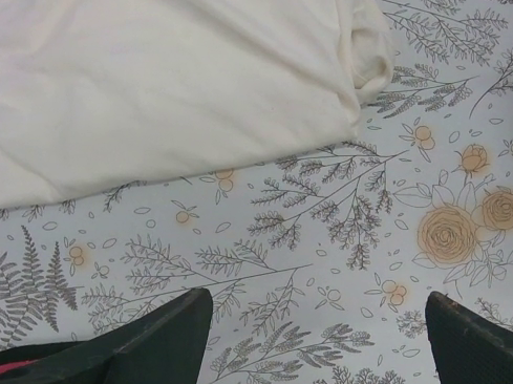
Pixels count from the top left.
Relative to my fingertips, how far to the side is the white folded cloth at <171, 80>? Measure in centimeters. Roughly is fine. left 10 centimetres
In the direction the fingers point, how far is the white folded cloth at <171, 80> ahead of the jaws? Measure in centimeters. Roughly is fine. approximately 18 centimetres
